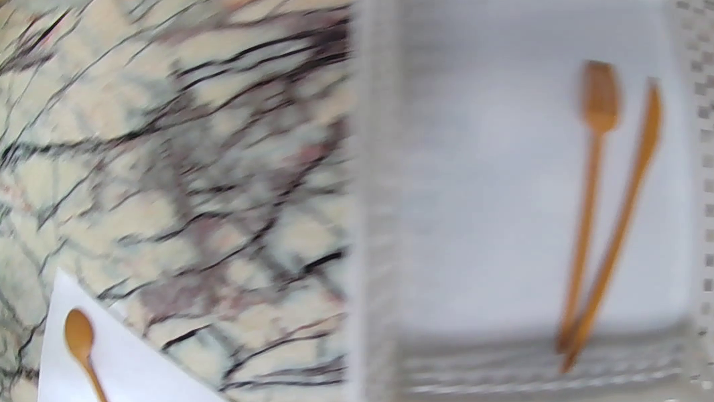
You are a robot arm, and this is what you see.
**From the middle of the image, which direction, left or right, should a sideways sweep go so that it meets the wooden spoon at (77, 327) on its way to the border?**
left

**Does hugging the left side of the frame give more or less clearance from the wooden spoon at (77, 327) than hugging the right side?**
less

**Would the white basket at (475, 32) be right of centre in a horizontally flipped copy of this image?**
no

